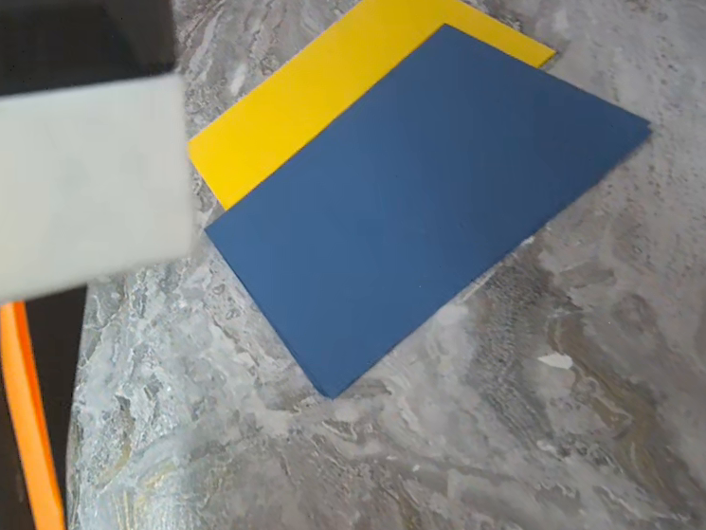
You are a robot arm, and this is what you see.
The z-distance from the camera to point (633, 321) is 0.337 m.
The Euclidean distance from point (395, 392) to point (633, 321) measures 0.108 m.
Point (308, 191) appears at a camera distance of 0.429 m.
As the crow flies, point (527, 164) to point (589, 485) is 0.160 m.
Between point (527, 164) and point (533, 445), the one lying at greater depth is point (527, 164).
